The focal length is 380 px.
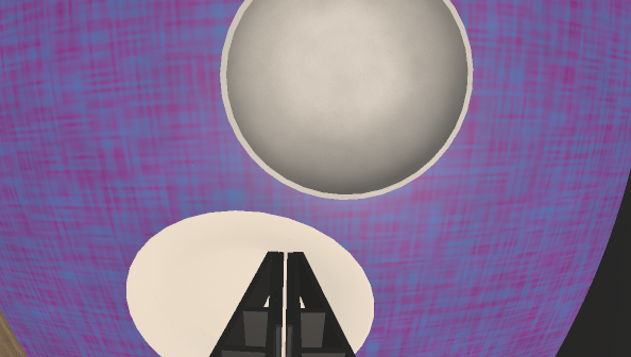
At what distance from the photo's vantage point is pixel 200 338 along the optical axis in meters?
0.284

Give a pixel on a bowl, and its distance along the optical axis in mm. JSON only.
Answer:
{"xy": [346, 73], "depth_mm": 211}

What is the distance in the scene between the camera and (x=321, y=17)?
19.7 cm

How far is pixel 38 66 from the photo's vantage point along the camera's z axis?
0.643ft

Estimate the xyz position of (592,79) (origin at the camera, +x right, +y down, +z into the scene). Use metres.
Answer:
(0.208, -0.070, 0.224)

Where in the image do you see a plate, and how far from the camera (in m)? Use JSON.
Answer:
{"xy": [216, 274], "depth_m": 0.262}

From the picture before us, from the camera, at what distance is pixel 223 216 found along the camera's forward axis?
0.726 feet

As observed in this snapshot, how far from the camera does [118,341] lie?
295 millimetres

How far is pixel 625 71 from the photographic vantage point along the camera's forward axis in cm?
22.3

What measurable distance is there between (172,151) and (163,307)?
0.413ft

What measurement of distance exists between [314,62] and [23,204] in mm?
246

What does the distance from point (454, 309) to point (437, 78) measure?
0.201 metres

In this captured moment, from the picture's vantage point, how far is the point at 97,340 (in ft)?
0.967

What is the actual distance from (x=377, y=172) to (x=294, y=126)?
5.4 centimetres

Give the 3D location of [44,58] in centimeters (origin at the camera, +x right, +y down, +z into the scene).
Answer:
(-17.7, -7.7, 19.4)

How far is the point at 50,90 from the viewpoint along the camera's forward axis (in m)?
0.203
